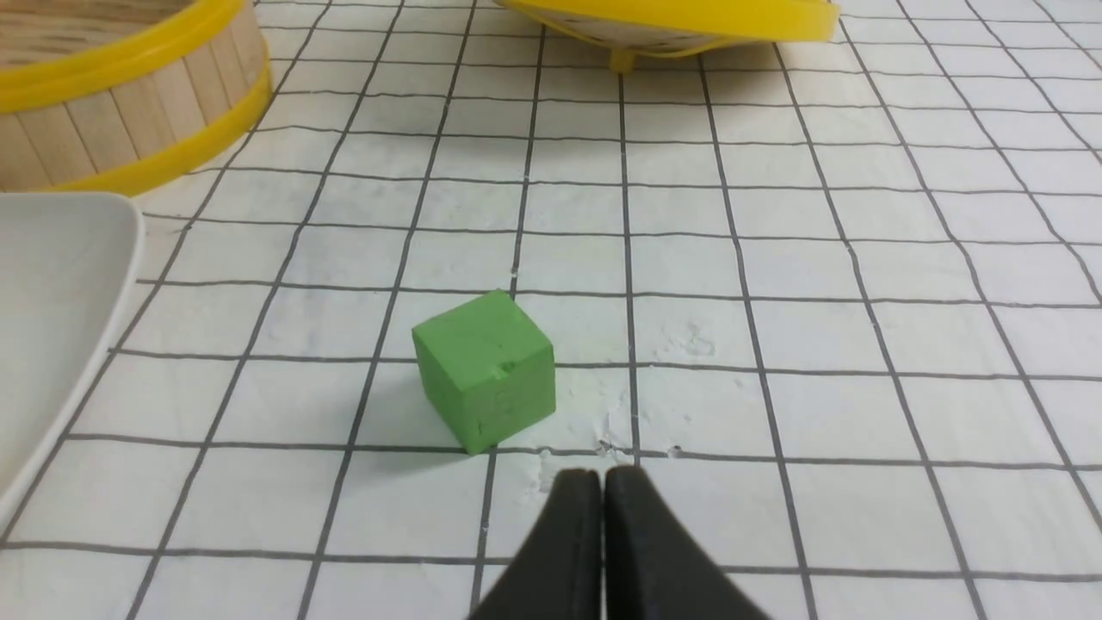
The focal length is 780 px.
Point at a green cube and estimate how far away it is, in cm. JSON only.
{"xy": [484, 347], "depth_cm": 24.8}
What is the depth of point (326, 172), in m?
0.379
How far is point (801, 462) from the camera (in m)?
0.261
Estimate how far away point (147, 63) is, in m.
0.342
